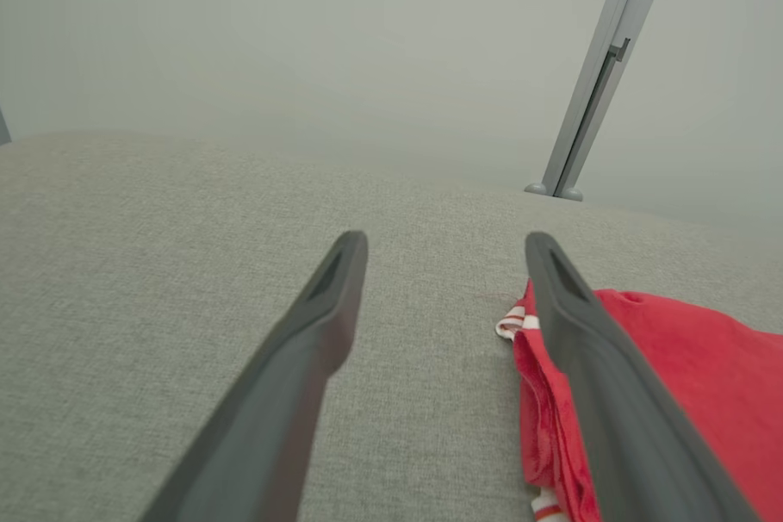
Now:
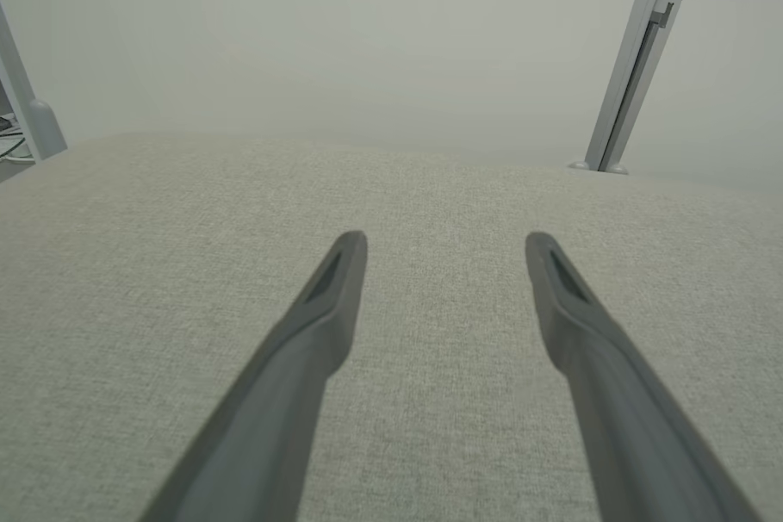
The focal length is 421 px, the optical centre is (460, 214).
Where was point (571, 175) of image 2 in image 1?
[524, 199]
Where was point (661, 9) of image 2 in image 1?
[618, 44]
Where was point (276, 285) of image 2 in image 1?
[210, 301]
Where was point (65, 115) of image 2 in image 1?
[9, 104]
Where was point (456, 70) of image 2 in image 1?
[421, 87]
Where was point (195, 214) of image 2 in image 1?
[133, 222]
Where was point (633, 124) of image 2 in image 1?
[589, 151]
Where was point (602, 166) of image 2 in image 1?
[557, 191]
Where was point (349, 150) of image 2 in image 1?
[303, 162]
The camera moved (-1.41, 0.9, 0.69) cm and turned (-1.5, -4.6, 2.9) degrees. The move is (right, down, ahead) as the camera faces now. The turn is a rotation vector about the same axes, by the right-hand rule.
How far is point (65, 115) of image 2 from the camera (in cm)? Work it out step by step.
Same point in image 1: (9, 104)
Lens distortion: too large to triangulate
Estimated depth ≈ 76.6 cm
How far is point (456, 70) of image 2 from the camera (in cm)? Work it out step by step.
Same point in image 1: (421, 87)
Lens distortion: small
Without the rotation = (421, 87) rotated by (1.5, 4.6, -2.9) degrees = (448, 77)
Disparity in x = 448 - 456 = -8 px, too small to triangulate
Estimated depth ≈ 67.2 cm
